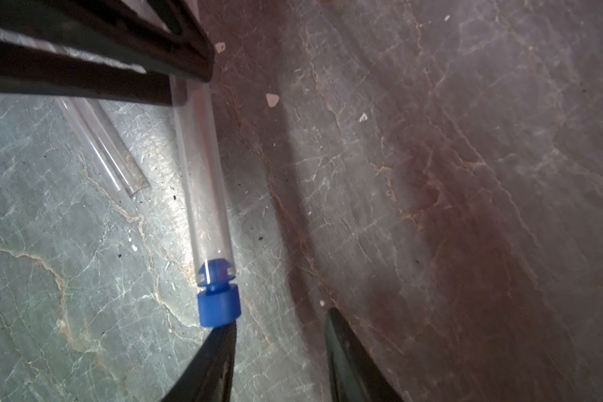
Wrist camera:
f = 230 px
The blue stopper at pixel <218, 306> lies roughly 0.029 metres from the fingertips.
